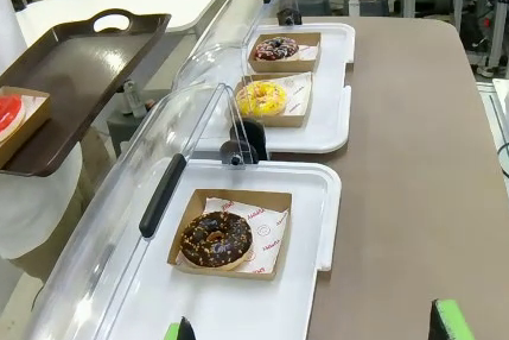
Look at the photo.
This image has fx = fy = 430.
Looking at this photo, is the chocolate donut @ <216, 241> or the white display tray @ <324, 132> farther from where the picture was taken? The white display tray, it's more distant.
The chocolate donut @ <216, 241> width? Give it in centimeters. 9 centimeters
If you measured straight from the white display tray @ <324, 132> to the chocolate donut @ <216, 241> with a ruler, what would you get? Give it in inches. About 11 inches, straight-line.
